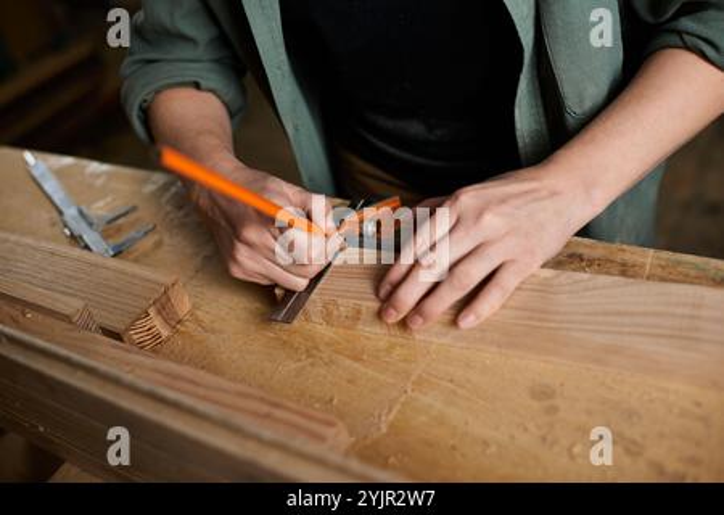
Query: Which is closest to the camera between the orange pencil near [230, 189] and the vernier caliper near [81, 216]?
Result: orange pencil
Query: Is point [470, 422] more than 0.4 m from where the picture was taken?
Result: yes
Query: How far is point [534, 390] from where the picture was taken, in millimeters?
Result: 696
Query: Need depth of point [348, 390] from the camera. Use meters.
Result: 0.720
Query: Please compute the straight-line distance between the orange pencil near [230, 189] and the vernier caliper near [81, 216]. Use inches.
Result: 13.3
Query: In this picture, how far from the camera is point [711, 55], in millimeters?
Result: 776
